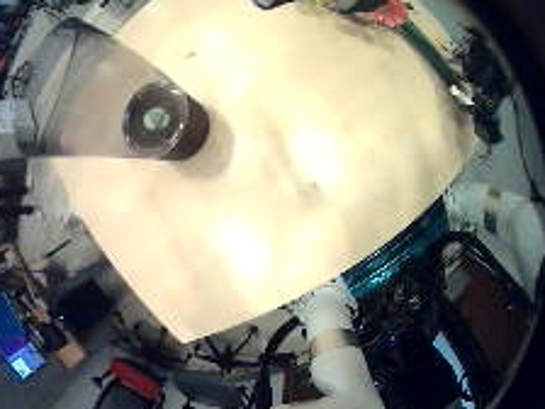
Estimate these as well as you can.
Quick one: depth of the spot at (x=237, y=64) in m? ~0.278 meters
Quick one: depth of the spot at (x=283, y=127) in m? ~0.299 meters
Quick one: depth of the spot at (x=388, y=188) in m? ~0.317 meters
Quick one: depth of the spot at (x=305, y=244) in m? ~0.332 meters
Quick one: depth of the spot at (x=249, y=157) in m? ~0.305 meters
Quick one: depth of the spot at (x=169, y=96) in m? ~0.158 meters
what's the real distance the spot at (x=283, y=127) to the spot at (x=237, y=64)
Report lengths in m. ~0.144 meters
